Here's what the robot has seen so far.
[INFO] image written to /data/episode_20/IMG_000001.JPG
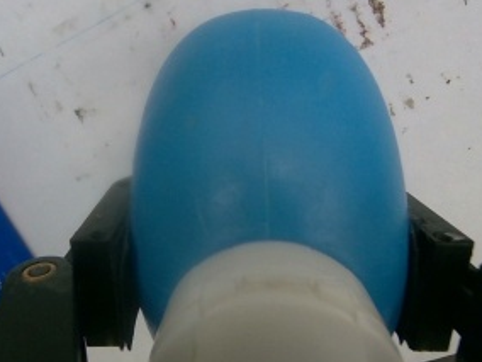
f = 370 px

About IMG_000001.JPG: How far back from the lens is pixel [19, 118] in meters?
0.221 m
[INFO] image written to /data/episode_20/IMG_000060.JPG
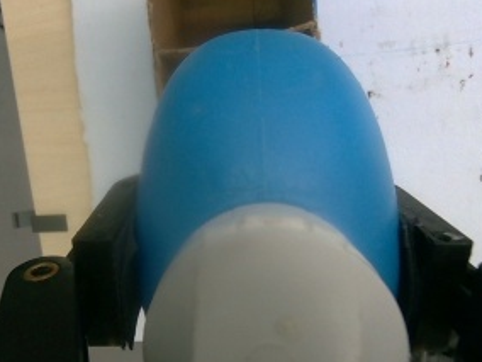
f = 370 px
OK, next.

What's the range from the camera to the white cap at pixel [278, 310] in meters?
0.053 m
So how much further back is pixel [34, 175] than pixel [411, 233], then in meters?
0.336 m
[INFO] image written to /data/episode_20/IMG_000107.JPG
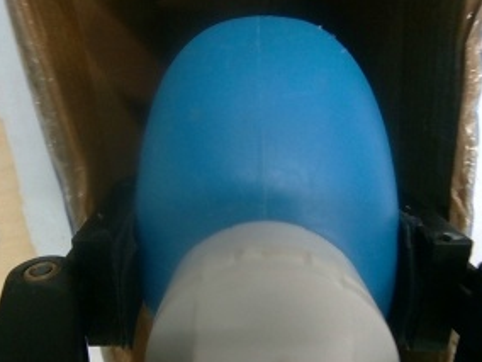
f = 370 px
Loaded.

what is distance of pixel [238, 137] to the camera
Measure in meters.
0.072 m
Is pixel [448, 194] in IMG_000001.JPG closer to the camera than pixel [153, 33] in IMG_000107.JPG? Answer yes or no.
no
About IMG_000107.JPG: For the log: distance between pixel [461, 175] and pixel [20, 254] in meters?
0.321 m
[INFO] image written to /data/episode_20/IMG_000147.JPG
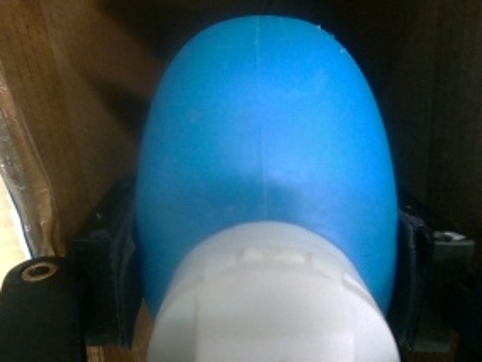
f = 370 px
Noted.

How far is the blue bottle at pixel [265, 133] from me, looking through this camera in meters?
0.069 m
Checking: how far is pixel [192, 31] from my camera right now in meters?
0.211 m
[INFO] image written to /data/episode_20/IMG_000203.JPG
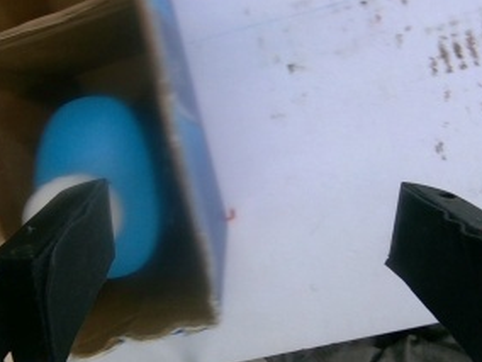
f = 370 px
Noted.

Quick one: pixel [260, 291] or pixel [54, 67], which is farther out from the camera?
pixel [260, 291]
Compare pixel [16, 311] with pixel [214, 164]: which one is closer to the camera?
pixel [16, 311]
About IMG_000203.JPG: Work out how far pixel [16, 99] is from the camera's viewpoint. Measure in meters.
0.200 m
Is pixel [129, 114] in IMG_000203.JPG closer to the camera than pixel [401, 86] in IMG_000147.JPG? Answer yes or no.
no
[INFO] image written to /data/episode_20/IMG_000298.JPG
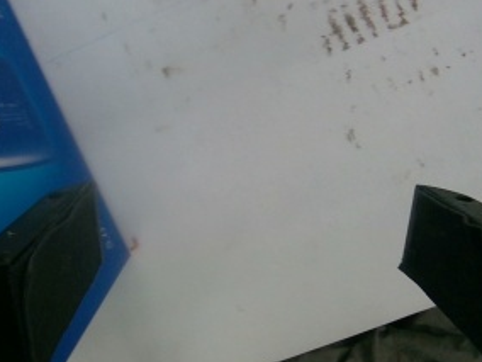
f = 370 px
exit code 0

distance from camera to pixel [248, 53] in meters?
0.265 m
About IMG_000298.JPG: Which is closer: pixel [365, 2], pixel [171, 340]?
pixel [365, 2]
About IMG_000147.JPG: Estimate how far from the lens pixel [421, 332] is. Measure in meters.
0.079 m
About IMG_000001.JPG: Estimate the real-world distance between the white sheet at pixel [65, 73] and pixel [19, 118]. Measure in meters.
0.043 m
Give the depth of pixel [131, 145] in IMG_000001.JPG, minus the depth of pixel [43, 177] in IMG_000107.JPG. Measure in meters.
-0.044 m
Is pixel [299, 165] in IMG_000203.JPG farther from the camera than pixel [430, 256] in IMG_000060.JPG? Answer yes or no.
yes
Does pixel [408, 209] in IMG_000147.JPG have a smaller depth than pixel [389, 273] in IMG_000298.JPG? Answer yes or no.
yes
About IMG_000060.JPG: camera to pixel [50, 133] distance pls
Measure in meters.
0.408 m
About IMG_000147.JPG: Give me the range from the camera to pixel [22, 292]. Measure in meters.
0.062 m
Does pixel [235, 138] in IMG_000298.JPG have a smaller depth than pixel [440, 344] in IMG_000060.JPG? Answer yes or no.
no
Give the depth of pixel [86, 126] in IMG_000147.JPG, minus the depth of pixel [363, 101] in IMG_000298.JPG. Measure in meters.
-0.180 m
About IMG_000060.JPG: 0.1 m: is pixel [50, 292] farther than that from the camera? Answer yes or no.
no
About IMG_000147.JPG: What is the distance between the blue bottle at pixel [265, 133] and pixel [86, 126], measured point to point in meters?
0.057 m
